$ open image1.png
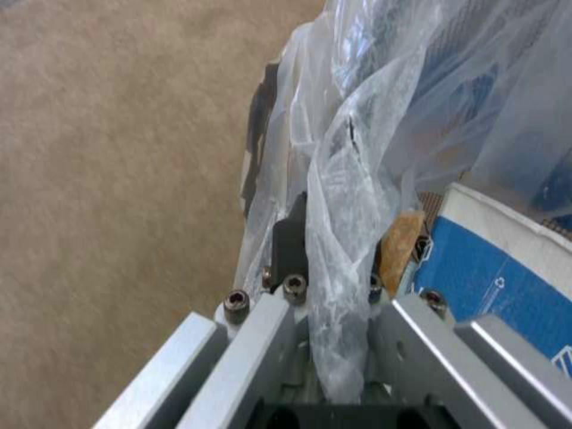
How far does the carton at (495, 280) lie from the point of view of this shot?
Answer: 199 mm.
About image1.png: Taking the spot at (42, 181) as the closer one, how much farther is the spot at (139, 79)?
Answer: 131 mm.
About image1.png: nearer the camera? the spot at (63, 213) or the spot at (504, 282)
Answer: The spot at (504, 282).
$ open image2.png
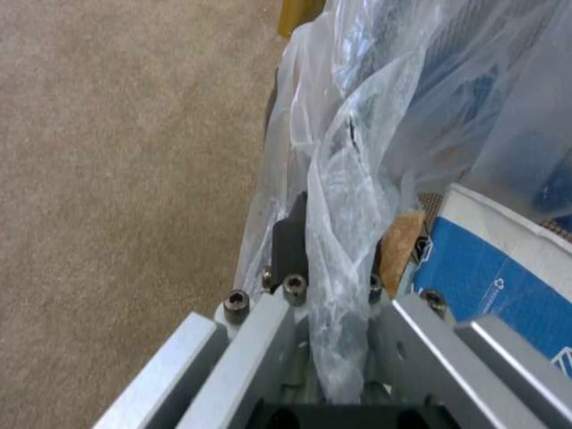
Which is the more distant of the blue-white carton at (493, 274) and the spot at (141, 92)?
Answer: The spot at (141, 92).
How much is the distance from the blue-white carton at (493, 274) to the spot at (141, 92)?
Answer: 540 mm.
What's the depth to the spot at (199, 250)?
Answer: 406 mm.
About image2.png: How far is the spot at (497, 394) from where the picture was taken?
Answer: 60 mm.
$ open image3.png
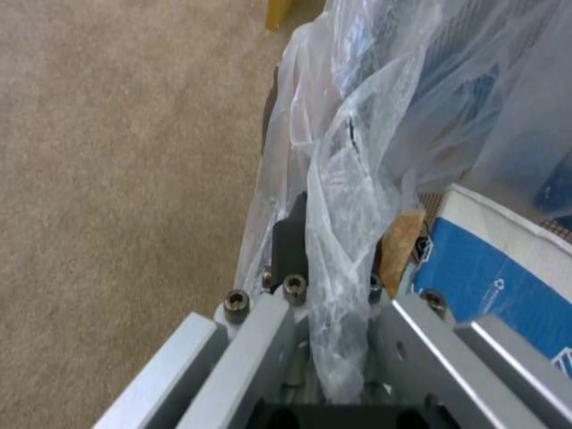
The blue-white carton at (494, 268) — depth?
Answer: 201 mm.
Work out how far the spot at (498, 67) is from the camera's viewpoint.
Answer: 150 mm.
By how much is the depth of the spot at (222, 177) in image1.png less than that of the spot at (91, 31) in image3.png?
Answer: 91 mm.
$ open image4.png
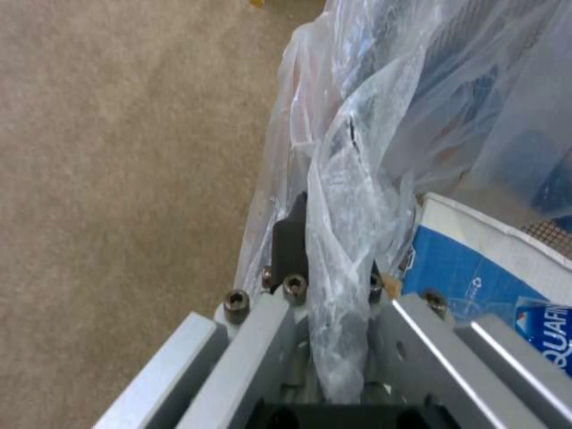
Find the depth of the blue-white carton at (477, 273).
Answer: 208 mm.
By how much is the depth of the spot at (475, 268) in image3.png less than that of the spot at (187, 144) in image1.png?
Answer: 291 mm.
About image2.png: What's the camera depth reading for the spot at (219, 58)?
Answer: 598 mm.
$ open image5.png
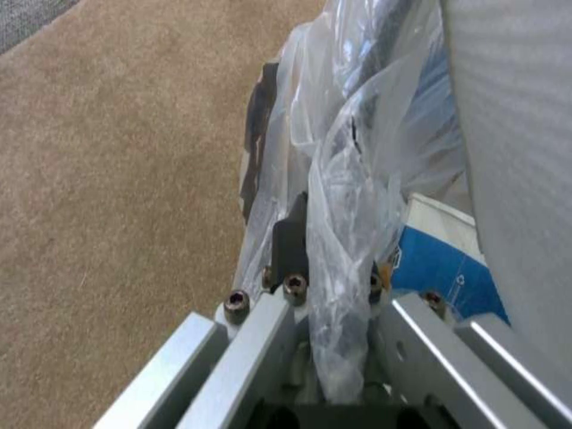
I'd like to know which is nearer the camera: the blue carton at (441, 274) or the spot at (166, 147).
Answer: The blue carton at (441, 274).
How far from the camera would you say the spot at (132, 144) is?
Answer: 406 mm.
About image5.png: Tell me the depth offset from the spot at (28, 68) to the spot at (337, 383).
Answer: -313 mm.
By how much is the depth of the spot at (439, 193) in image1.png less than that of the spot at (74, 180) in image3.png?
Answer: 206 mm.
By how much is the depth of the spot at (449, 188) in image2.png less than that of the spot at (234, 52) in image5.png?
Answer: 305 mm.
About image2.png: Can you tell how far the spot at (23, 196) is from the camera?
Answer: 381 mm.
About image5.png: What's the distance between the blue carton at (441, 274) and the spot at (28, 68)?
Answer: 547 mm.
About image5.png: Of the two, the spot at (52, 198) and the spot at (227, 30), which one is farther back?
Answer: The spot at (227, 30).
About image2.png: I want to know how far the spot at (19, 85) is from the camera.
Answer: 456 mm.
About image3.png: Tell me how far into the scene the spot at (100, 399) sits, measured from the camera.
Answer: 322 mm.
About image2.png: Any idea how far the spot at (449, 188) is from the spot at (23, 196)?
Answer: 498 mm.
